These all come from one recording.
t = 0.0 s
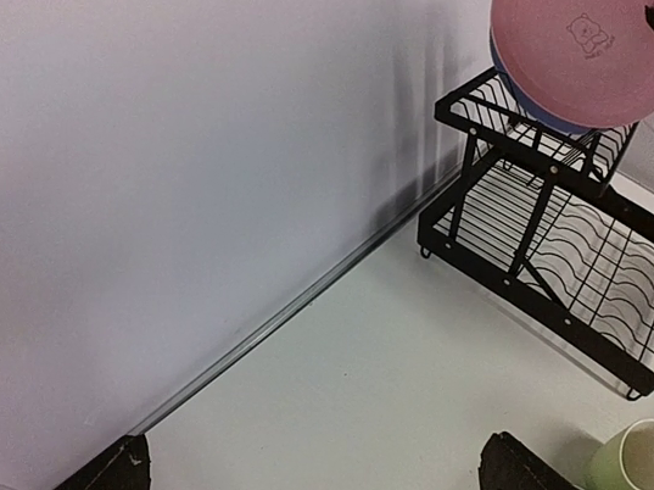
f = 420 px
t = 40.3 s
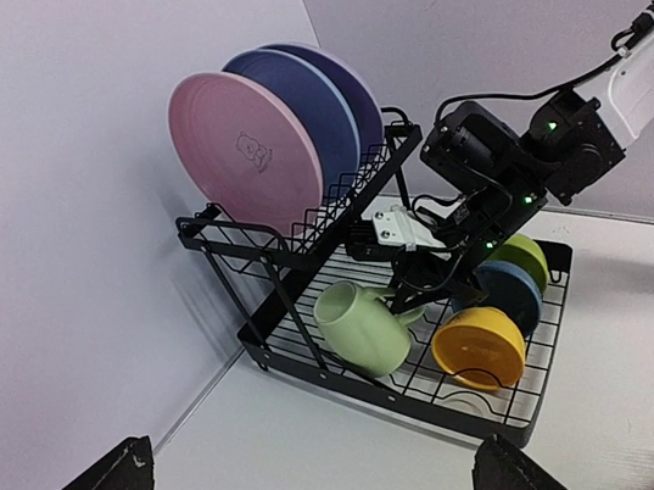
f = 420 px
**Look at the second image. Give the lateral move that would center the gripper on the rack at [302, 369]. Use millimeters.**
It comes to 17 mm left.

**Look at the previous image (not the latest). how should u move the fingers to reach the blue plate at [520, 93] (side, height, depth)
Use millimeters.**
Estimate: 223 mm right, 77 mm up and 369 mm forward.

